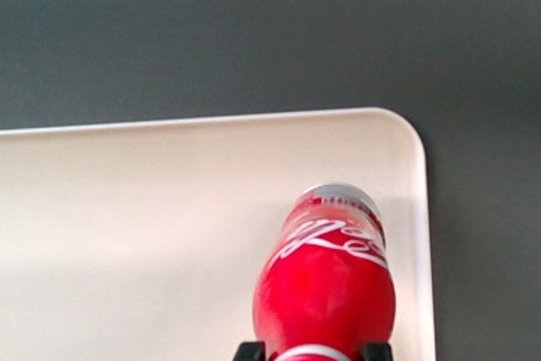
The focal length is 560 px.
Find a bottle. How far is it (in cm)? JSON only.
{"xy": [325, 290], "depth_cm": 16.2}
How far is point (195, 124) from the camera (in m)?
0.38
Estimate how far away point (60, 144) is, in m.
0.38
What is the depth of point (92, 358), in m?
0.38
